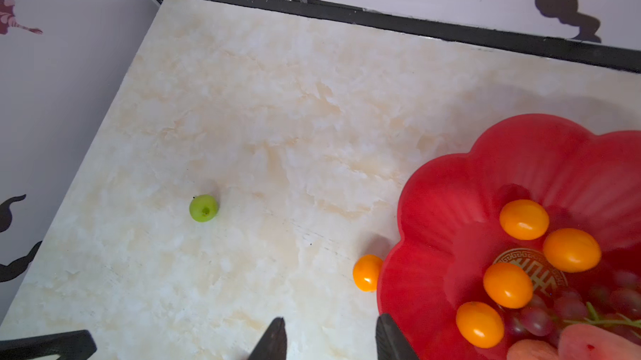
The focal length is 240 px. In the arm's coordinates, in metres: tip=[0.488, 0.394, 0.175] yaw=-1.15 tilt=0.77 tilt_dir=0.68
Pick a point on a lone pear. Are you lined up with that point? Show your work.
Lone pear: pixel (204, 209)
Where the gripper would land if lowered vertically: (364, 289)
Error right in the picture ≈ -0.180 m
Error up in the picture ≈ 0.080 m
Picture right, in the arm's axes = (cos(yaw), sin(yaw)) = (cos(-1.15), sin(-1.15)) = (0.408, -0.913)
Picture up, in the arm's axes = (-sin(yaw), cos(yaw)) = (0.913, 0.408)
Move = error right × picture right + error up × picture up = -0.180 × (0.408, -0.913) + 0.080 × (0.913, 0.408) = (0.000, 0.197) m
Target = tip + move = (0.488, 0.394) + (0.000, 0.197) = (0.488, 0.591) m
Length of the move = √(0.000² + 0.197²) = 0.197 m
Lined up (within 0.02 m)? 0.197 ≥ 0.02, so no
